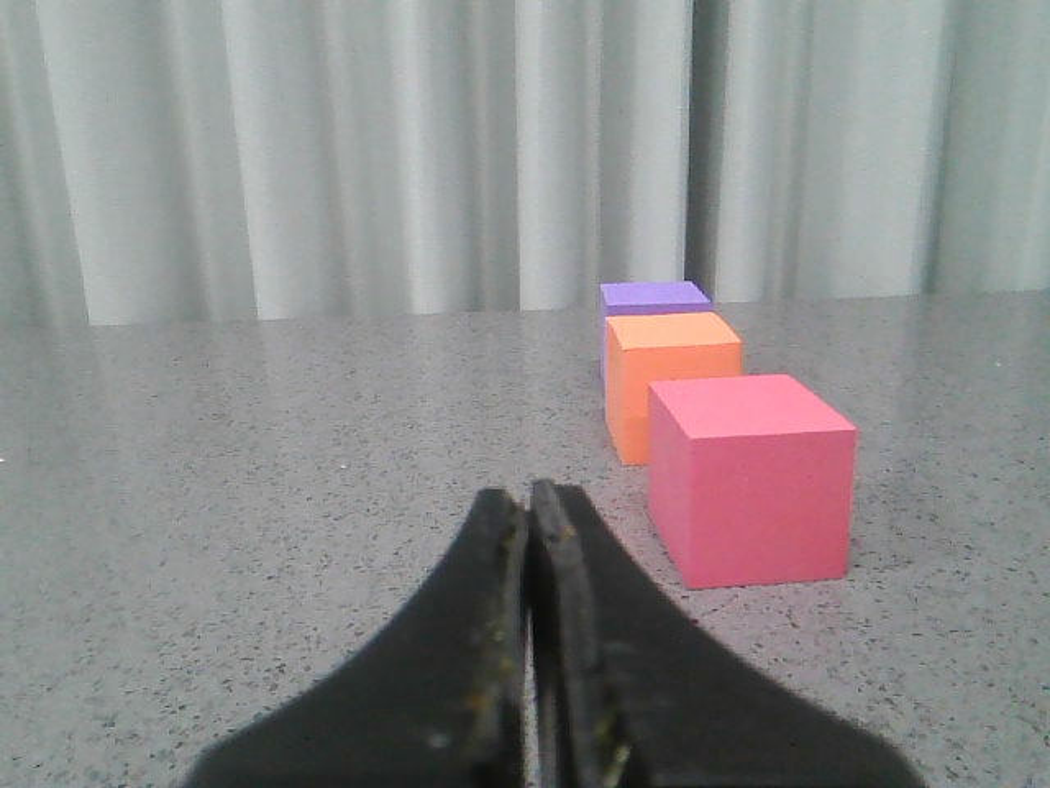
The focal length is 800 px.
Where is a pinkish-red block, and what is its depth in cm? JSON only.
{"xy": [752, 455], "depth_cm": 28.2}
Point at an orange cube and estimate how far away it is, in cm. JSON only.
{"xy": [683, 345], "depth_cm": 38.3}
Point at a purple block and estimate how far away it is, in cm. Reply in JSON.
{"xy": [620, 296], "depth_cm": 49.0}
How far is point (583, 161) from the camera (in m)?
0.703
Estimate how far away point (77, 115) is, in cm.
64.9
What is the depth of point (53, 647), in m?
0.277
